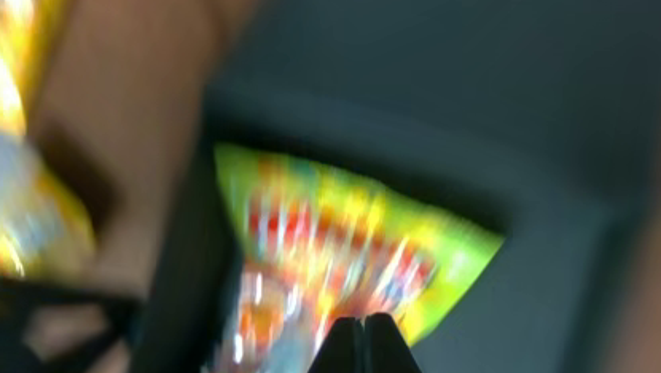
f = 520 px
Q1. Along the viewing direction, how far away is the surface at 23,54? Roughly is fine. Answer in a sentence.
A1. It's roughly 33 cm from the lens.

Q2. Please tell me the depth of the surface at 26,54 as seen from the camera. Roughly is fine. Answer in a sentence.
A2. The surface at 26,54 sits about 33 cm away.

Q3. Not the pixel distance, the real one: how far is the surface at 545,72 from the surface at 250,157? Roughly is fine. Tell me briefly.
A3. Estimated: 16 cm.

